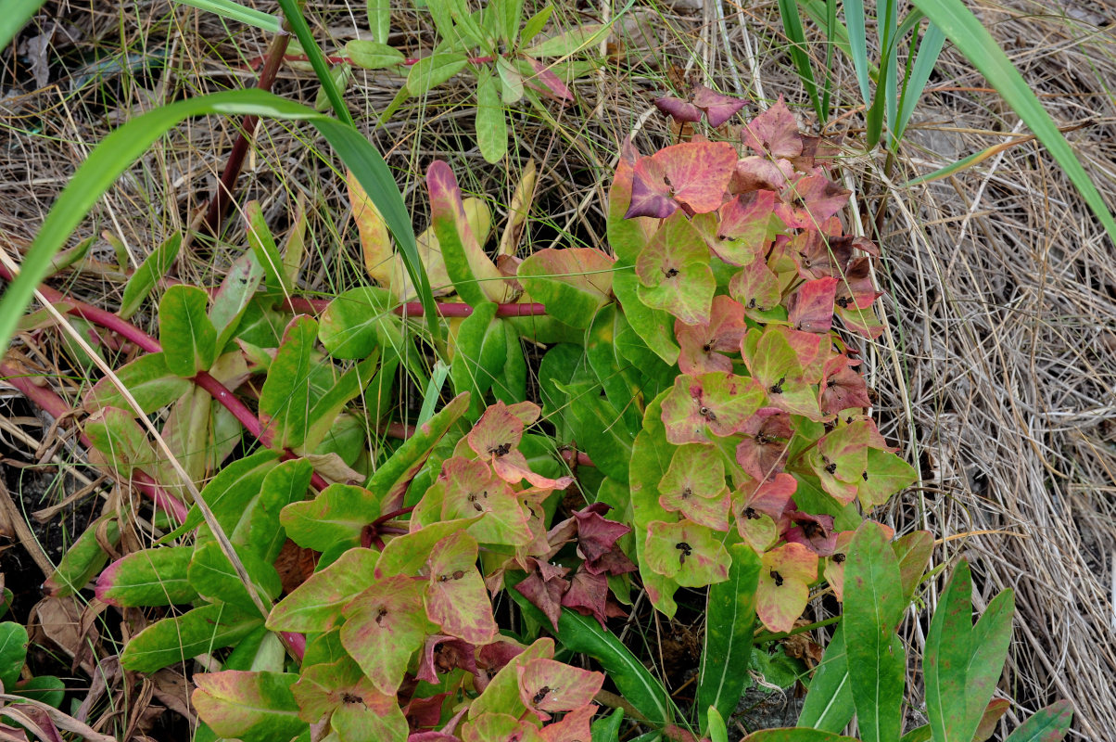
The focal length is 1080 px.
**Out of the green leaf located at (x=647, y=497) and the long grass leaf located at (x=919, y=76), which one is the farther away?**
The long grass leaf.

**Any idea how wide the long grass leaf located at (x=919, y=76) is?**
0.007 m.

